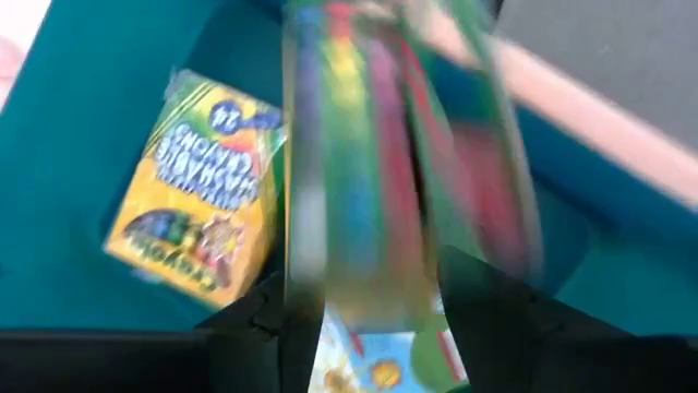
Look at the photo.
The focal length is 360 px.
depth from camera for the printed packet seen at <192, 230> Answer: 17.0 cm
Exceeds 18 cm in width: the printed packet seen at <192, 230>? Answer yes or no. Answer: no
